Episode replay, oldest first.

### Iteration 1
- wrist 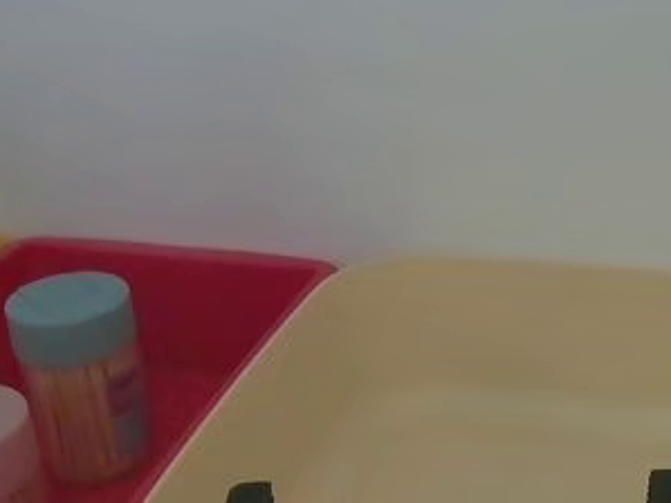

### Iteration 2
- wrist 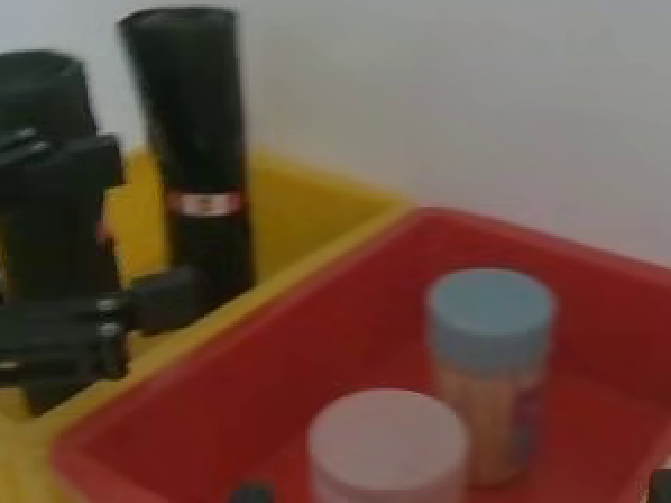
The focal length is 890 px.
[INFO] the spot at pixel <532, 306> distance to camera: 34cm
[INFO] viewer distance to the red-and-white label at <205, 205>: 44cm
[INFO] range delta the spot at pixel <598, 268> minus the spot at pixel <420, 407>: 10cm
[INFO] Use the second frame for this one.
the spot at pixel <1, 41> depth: 65cm
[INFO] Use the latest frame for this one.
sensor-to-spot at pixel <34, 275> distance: 37cm
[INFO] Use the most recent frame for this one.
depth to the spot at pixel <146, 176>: 50cm
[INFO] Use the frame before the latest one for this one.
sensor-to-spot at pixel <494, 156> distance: 39cm
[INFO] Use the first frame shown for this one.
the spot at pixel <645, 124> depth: 37cm
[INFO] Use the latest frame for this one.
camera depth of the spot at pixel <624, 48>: 37cm
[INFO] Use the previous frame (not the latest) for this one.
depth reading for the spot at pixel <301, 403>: 37cm
